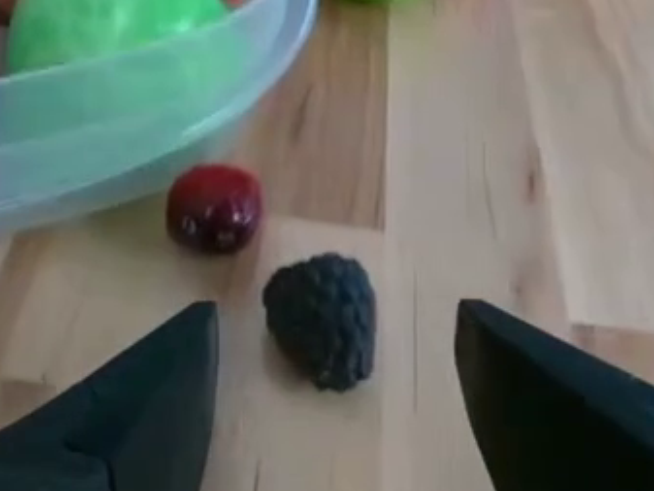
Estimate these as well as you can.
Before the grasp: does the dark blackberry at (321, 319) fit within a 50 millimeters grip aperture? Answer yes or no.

Yes.

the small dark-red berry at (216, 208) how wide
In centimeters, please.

About 2.1 centimeters.

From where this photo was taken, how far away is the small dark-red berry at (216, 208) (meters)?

About 0.139 meters.

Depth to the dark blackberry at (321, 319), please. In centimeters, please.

About 12.4 centimeters.

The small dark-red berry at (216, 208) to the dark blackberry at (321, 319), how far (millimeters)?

About 35 millimeters.

